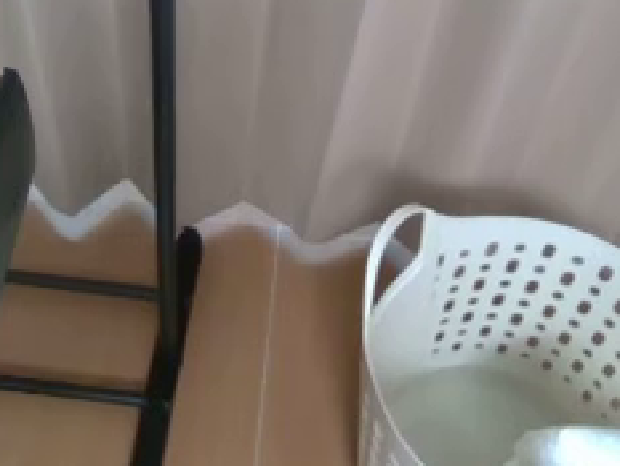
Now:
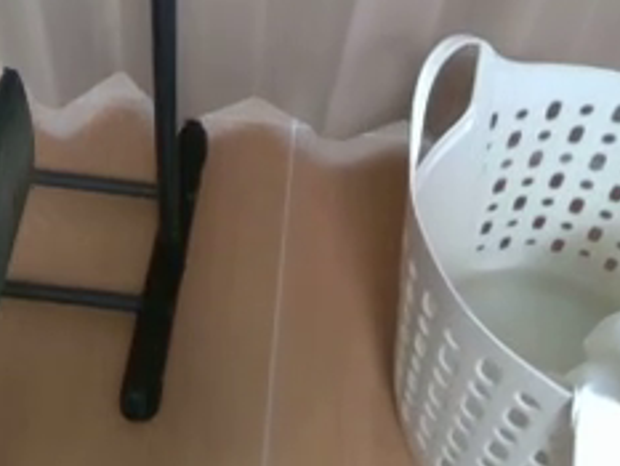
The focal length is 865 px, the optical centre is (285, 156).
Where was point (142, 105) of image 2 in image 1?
[144, 209]
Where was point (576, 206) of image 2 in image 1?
[515, 319]
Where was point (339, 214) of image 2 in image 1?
[316, 311]
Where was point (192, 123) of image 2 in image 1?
[189, 230]
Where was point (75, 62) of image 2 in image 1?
[86, 170]
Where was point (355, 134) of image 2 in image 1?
[333, 237]
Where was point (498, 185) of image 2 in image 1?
[448, 304]
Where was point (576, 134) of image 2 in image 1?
[512, 265]
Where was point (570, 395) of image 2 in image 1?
out of view
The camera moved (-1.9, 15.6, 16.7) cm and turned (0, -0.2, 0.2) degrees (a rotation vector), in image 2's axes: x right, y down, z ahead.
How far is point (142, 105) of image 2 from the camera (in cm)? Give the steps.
Same point in image 1: (144, 209)
Lens distortion: small
With the camera's turn undone = (144, 209) rotated by (0, 0.2, -0.2) degrees = (147, 209)
Disparity in y = 209 − 105 = 104 px
Pixels from centre = 209 − 156 = 53 px
Depth = (focal length × move down − pixels from centre × move ahead) / disparity = (865 × 15.6 − 53 × 16.7) / 104 = (13494 − 885.1) / 104 = 12608.9 / 104 = 121.2 cm
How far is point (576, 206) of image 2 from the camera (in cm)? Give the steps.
Same point in image 1: (515, 319)
Lens distortion: small
With the camera's turn undone = (515, 319) rotated by (0, 0.2, -0.2) degrees = (519, 318)
Disparity in y = 318 − 206 = 112 px
Pixels from centre = 318 − 156 = 162 px
Depth = (focal length × move down − pixels from centre × move ahead) / disparity = (865 × 15.6 − 162 × 16.7) / 112 = (13494 − 2705.4) / 112 = 10788.6 / 112 = 96.3 cm
